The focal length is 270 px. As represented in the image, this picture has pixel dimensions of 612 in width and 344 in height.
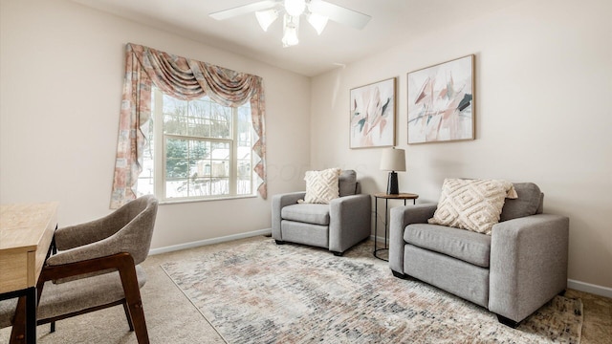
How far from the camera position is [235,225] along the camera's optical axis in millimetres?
3705

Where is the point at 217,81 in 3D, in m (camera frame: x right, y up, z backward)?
(-1.10, 1.12, -3.41)

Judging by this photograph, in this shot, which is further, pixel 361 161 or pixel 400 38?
pixel 361 161

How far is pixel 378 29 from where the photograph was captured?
2.97 meters

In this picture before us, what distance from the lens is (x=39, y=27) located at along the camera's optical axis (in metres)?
2.42

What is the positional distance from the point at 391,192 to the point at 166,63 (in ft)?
9.41

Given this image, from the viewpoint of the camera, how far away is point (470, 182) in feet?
7.64

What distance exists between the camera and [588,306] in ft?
6.32

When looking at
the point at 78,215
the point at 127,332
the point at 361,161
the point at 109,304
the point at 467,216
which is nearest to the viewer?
the point at 109,304

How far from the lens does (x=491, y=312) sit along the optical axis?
1818mm

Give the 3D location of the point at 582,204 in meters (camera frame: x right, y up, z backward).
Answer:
(2.17, -0.26, -2.16)

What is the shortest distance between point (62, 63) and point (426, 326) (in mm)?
3646

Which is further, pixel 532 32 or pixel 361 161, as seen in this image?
pixel 361 161

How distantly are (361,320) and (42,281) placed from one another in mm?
1614

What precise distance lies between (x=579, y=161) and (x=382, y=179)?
6.14ft

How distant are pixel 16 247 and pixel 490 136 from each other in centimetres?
326

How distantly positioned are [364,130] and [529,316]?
2.57m

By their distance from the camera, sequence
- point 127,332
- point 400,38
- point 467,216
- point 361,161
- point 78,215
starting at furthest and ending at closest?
point 361,161, point 400,38, point 78,215, point 467,216, point 127,332

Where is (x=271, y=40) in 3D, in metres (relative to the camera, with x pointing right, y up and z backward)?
(-0.42, 1.57, -3.29)

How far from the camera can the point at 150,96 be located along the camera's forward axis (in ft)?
9.62

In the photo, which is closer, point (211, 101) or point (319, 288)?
point (319, 288)

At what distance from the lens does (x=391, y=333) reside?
159 cm

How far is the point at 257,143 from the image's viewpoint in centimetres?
383
